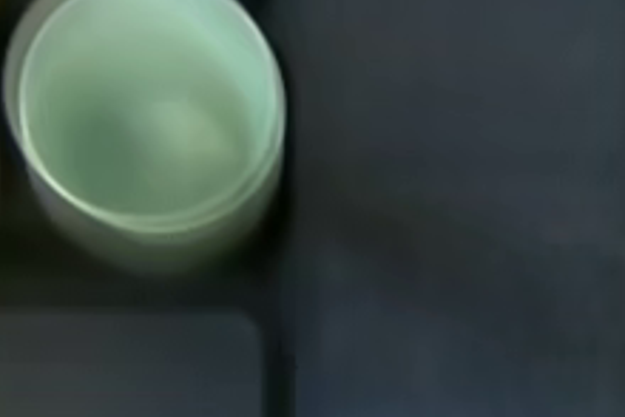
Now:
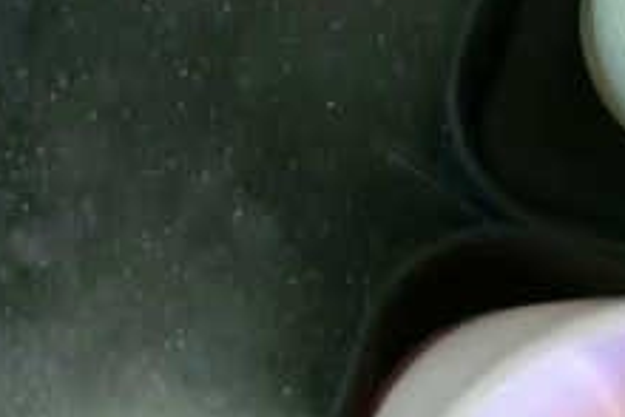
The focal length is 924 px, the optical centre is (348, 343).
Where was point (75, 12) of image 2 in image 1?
out of view
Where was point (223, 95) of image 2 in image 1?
out of view
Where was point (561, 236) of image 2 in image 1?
out of view
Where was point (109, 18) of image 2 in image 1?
out of view
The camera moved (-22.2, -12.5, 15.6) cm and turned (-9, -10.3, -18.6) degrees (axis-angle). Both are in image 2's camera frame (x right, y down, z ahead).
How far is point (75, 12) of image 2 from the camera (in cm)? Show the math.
Same point in image 1: out of view, so can't triangulate
Depth by eye ≈ 17.7 cm
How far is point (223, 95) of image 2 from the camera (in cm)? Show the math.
Same point in image 1: out of view, so can't triangulate
Depth by eye ≈ 17.9 cm
